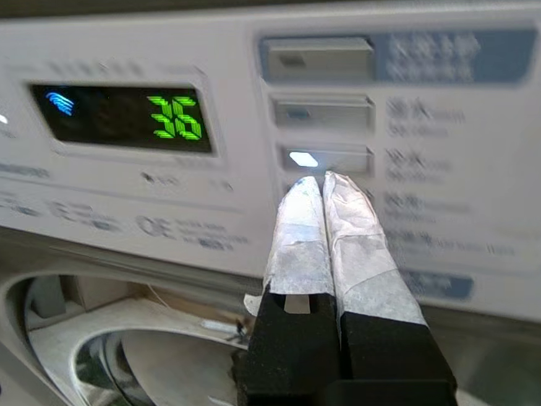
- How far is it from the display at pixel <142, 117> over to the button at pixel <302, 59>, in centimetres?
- Best guess: 6.6 centimetres.
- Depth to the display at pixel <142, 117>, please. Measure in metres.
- About 0.143 metres from the camera.
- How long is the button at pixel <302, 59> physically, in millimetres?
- It comes to about 30 millimetres.
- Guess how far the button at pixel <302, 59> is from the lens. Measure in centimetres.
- It's about 10.9 centimetres away.
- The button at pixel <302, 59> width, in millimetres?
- Close to 11 millimetres.
